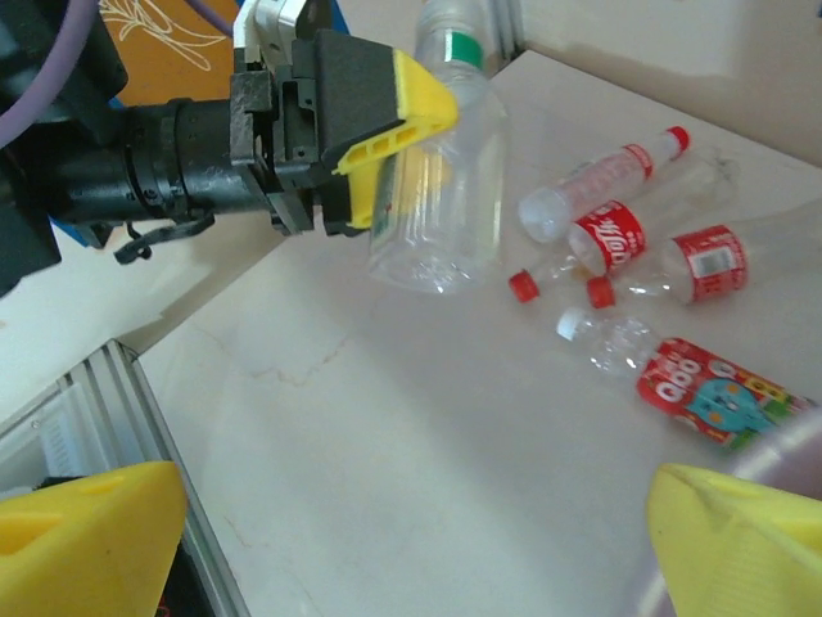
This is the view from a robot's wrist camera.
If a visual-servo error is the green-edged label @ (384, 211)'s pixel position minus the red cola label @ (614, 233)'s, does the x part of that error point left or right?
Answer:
Left
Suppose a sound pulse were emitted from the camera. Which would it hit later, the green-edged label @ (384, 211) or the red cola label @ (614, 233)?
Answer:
The red cola label
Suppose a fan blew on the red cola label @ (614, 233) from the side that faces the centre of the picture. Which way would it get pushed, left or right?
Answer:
Right
